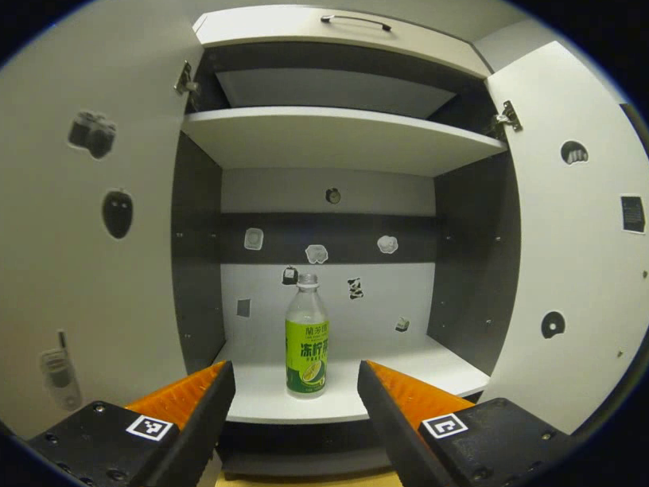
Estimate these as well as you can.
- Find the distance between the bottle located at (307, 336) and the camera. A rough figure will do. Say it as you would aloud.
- three hundred eight millimetres
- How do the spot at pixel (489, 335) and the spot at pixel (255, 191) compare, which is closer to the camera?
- the spot at pixel (489, 335)
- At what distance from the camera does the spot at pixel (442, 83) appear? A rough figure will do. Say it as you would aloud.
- three hundred fifty-two millimetres
